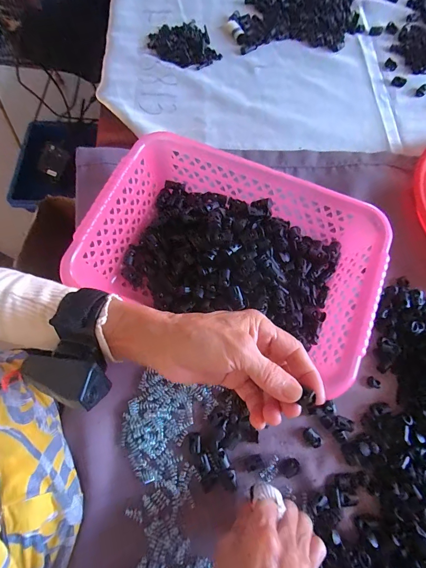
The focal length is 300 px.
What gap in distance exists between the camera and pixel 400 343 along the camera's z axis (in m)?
0.351

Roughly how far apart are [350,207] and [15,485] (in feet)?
1.401

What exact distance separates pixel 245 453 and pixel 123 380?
0.156 meters

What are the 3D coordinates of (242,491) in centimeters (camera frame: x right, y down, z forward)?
(3.0, 21.2, 30.9)

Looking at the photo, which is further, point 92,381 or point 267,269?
point 267,269

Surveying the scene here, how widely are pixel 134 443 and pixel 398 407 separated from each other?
0.951 feet

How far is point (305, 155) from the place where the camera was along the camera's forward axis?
0.438m

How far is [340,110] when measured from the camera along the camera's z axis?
470 mm

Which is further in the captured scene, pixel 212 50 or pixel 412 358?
pixel 212 50

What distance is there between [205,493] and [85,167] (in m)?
0.432

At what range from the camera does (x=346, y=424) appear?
13.16 inches

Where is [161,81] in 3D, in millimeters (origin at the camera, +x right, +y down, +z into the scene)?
(-83, -323, 482)

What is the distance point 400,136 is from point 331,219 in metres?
0.234

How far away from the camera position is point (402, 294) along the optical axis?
37.3cm

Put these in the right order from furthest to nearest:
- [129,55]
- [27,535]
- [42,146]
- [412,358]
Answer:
1. [42,146]
2. [129,55]
3. [412,358]
4. [27,535]

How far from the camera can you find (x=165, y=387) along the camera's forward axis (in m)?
0.342

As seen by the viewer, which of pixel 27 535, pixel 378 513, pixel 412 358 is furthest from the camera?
pixel 412 358

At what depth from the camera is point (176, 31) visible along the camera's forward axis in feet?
1.684

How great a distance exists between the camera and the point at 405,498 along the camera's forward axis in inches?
11.84

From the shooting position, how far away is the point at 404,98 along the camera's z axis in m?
0.488

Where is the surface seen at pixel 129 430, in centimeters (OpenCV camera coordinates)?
(-8.9, 15.7, 32.4)

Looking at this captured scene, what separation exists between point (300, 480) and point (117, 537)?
19.2 centimetres

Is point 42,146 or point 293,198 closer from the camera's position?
point 293,198
